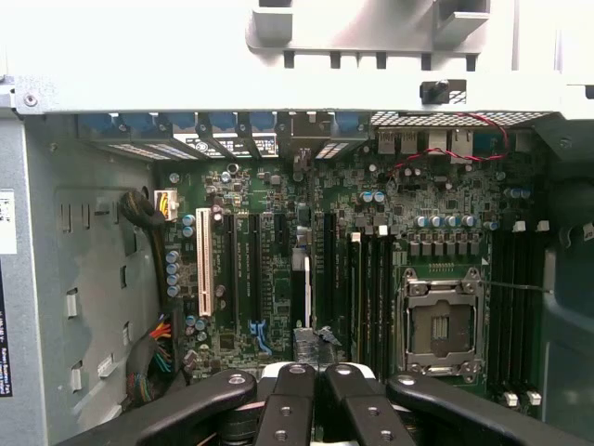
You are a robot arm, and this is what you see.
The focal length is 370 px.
Say how much deeper the spot at pixel (136, 125) sits than the spot at pixel (224, 394). Report lengths in cm.
Approximately 9 centimetres.
Need the closer of the spot at pixel (284, 124) and the spot at pixel (506, 167) to the camera.
The spot at pixel (284, 124).
Find the distance between the spot at pixel (367, 357) and the camera. Report lengths in cm.
Approximately 31 centimetres.
in the picture how much farther away the spot at pixel (382, 346) is than the spot at pixel (577, 135)
Report lengths in cm.
Approximately 8 centimetres.
Using depth, how far is the spot at pixel (224, 394) from the spot at pixel (136, 125) (cm)?
Approximately 14 centimetres.
Compute the norm of the vector from the spot at pixel (577, 135) to the spot at pixel (284, 124). Report lengths in cm.
Approximately 19 centimetres.
